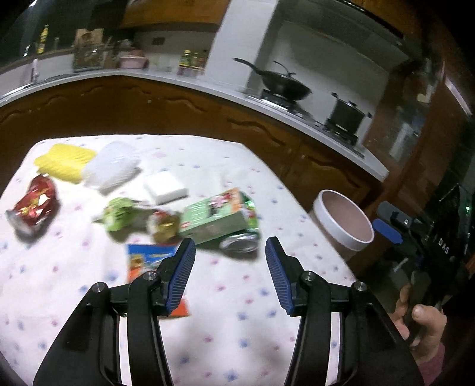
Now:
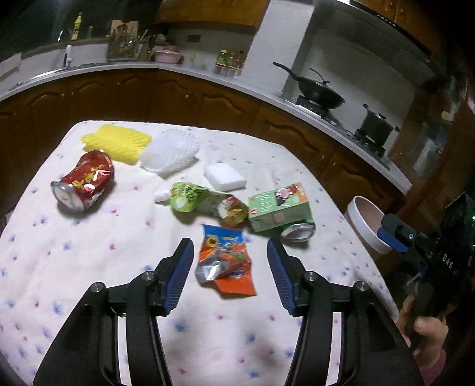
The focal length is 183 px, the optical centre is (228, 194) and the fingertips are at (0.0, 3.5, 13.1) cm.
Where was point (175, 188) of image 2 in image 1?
[109, 206]
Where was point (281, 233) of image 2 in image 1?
[220, 245]
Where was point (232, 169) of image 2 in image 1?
[173, 178]
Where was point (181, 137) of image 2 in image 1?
[122, 149]
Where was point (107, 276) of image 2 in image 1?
[52, 296]
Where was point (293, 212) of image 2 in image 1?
[227, 222]
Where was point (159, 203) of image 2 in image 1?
[96, 222]
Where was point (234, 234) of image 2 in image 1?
[166, 250]
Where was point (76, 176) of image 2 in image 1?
[25, 202]
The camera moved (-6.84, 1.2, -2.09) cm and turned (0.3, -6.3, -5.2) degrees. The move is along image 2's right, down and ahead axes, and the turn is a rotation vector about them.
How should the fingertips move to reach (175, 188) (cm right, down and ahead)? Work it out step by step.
In image 1: (109, 206)
Lens distortion: too large to triangulate
Depth ≈ 25.0 cm
Right of the camera ≈ -7.5 cm
Down from the camera ≈ -0.8 cm
From the fingertips = (right, down, depth) − fingertips = (-7.5, -0.8, 25.0) − (0.0, 3.5, 13.1) = (-7.5, -4.3, 11.9) cm
If I closed now, would that point be between the fingertips? no
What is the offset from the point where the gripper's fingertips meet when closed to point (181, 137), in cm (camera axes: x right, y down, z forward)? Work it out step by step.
In image 1: (122, 149)
Lens distortion: too large to triangulate
Depth ≈ 33.5 cm
Right of the camera ≈ -9.2 cm
Down from the camera ≈ -11.2 cm
From the fingertips = (right, down, depth) − fingertips = (-9.2, -11.2, 33.5) − (0.0, 3.5, 13.1) = (-9.2, -14.7, 20.4) cm
If I closed now, would that point be between the fingertips? no
